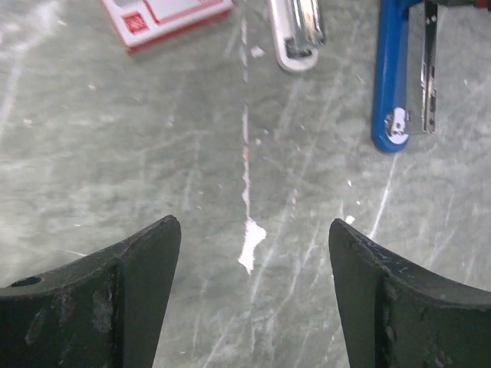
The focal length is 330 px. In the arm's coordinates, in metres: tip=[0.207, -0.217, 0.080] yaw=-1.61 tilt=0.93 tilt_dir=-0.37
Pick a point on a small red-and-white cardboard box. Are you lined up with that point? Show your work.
Small red-and-white cardboard box: at (149, 21)
Going straight down, the gripper lands at: (211, 209)
Offset right in the image ≈ -0.040 m
Offset up in the image ≈ 0.108 m
Image right, in the arm's axes = (cos(yaw), sin(yaw)) = (cos(-1.61), sin(-1.61)) = (-0.039, -0.999)
Image up, in the arm's axes = (-sin(yaw), cos(yaw)) = (0.999, -0.039)
Move = offset right × image right + offset up × image up = -0.040 × (-0.039, -0.999) + 0.108 × (0.999, -0.039) = (0.109, 0.036) m
Target = tip + move = (0.207, -0.217) + (0.109, 0.036) = (0.316, -0.181) m
Distance to move = √(0.109² + 0.036²) = 0.115 m
Lined up (within 0.02 m)? 0.115 ≥ 0.02, so no
